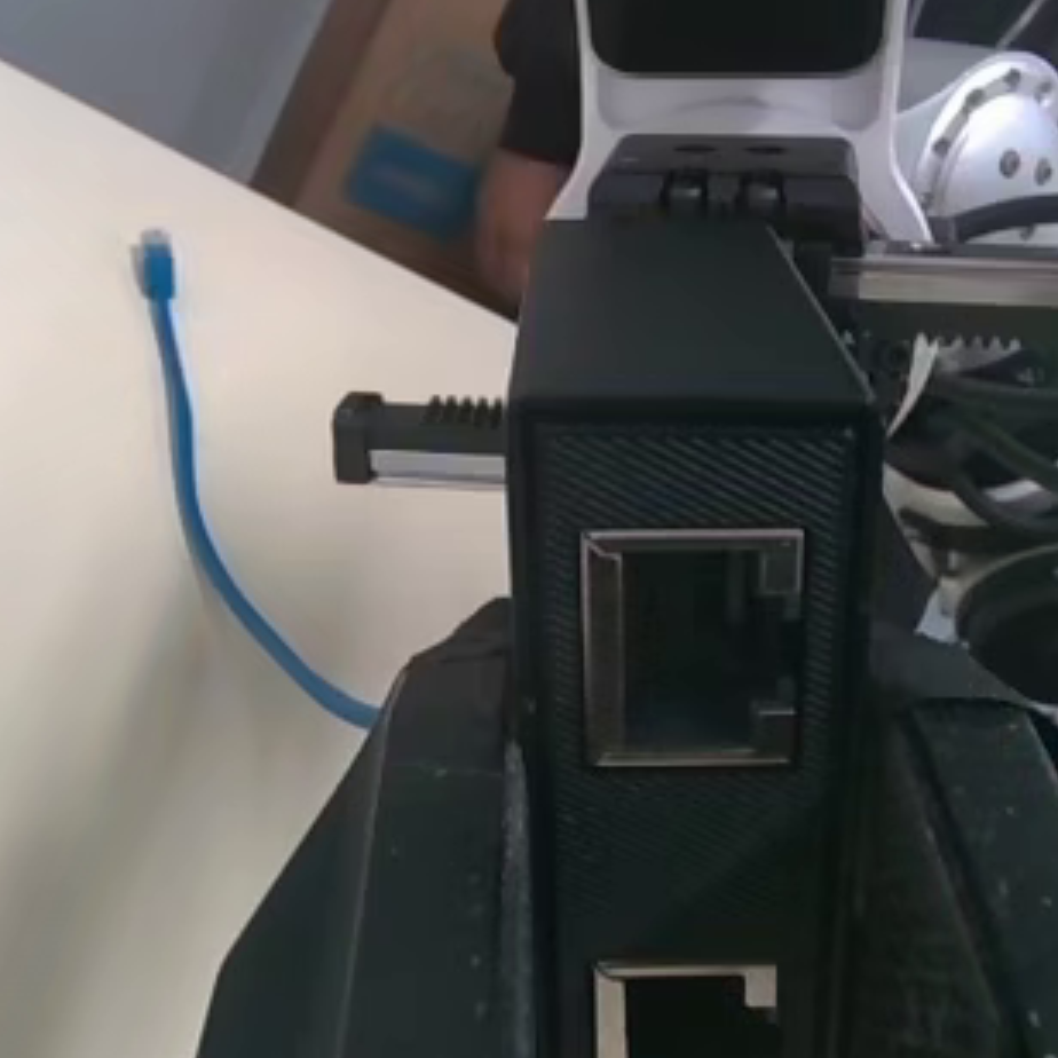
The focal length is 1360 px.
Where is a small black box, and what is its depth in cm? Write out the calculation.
Pixel: (688, 472)
Edges: (520, 714), (860, 714)
Size in pixels = 860 - 520 = 340 px
True size ≈ 2.0 cm
Depth = focal length * true size / size in pixels = 1360 * 2.0 / 340 = 8.0 cm
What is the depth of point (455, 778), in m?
0.073
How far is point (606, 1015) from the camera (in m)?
0.083
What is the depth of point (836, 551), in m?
0.077
